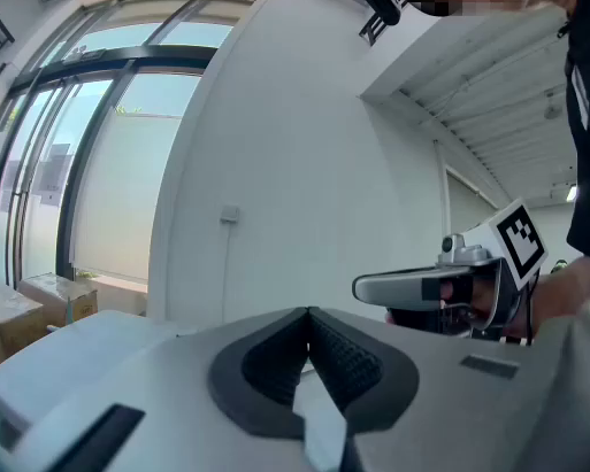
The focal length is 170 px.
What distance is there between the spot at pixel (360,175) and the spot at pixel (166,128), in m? 1.534 metres
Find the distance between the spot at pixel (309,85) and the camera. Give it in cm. 103.5 centimetres
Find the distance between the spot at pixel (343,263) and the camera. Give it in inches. 41.7 inches
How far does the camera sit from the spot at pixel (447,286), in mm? 117 millimetres
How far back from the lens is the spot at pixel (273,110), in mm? 944 millimetres
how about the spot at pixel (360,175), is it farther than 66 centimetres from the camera Yes
